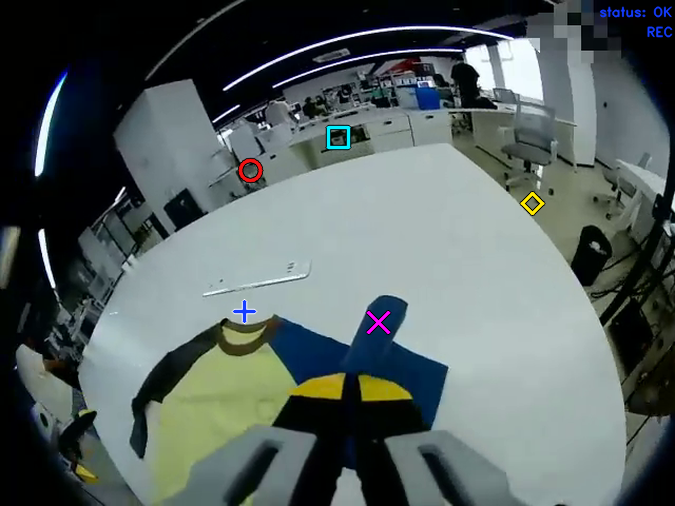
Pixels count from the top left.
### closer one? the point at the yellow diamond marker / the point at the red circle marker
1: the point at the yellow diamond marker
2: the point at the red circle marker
1: the point at the yellow diamond marker

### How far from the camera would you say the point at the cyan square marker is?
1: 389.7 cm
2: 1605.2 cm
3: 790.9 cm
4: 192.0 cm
1: 389.7 cm

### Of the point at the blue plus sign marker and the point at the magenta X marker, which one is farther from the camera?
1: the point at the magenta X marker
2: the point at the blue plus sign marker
2: the point at the blue plus sign marker

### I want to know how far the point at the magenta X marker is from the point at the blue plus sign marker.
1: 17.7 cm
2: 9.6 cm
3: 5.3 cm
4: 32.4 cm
4: 32.4 cm

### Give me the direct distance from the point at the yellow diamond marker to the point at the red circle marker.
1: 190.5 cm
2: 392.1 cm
2: 392.1 cm

